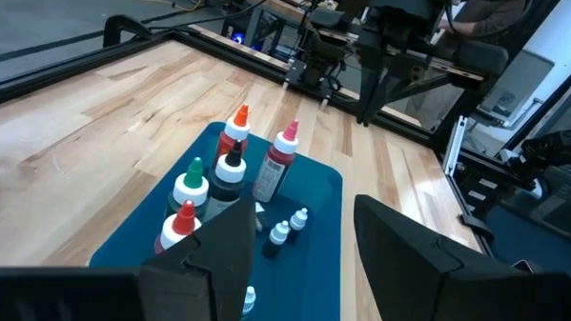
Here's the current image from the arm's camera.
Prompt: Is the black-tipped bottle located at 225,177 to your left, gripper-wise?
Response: Yes.

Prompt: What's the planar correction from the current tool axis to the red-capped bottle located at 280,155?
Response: In the gripper frame, pointing the fingers straight at the red-capped bottle located at 280,155 calls for a shift of 1.0 centimetres to the left and 6.9 centimetres down.

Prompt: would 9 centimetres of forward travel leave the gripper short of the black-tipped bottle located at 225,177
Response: Yes.

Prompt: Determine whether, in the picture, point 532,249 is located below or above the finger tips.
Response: Point 532,249 appears below the finger tips in the picture.

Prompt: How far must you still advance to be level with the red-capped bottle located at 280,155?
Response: The along-axis distance from the fingertips to the red-capped bottle located at 280,155 works out to 25.2 centimetres.

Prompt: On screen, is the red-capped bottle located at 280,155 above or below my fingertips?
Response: The red-capped bottle located at 280,155 appears above the fingertips in the photo.

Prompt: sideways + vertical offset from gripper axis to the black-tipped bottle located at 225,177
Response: To line the gripper up with the black-tipped bottle located at 225,177 in its own frame, it should move 6.2 centimetres to the left and 6.3 centimetres down.

